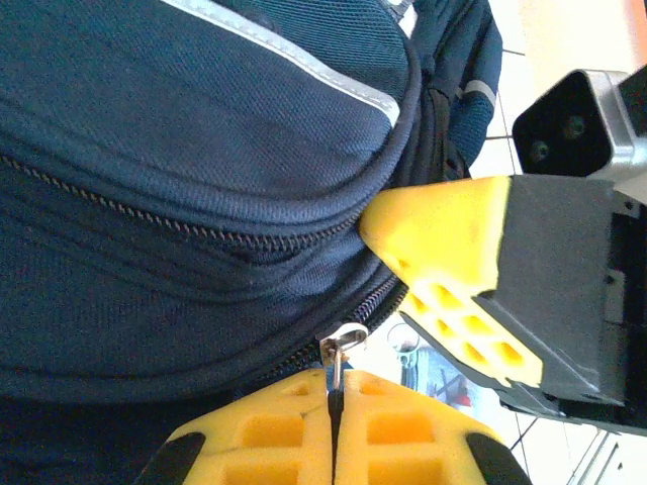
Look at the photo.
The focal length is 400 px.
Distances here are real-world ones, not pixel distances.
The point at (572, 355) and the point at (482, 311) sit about 2 cm from each other.
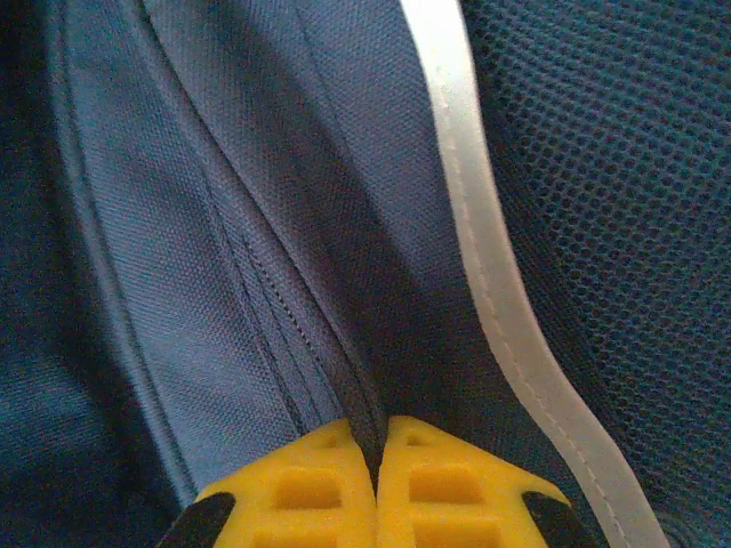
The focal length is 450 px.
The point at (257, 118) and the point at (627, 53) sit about 7 cm from each other.
